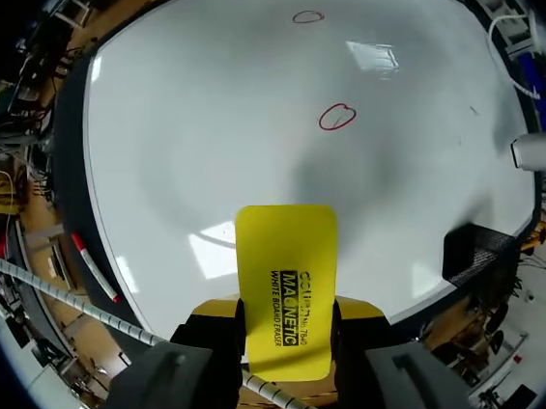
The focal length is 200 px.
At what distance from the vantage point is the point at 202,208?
206 millimetres

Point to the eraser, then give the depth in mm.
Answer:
(285,254), 87 mm

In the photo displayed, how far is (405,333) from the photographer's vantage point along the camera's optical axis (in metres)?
0.218

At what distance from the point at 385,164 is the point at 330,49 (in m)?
0.148

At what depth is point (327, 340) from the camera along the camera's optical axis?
0.082m

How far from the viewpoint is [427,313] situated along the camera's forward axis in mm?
211

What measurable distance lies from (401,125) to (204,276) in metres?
0.283

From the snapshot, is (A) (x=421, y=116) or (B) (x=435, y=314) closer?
(A) (x=421, y=116)

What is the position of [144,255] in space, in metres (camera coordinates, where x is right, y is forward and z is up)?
(-0.166, 0.218, -0.063)

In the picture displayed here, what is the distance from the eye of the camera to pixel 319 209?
0.287 ft

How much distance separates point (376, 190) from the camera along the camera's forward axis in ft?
0.637

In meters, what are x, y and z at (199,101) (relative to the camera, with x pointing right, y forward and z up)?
(-0.082, 0.193, 0.113)

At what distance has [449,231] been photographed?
7.60 inches

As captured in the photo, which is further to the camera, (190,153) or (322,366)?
(190,153)

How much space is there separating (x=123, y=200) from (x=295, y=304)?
0.246 m

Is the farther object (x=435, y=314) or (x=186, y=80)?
(x=435, y=314)

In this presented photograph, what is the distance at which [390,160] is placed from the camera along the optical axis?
189mm

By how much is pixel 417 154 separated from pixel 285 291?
8.36 inches
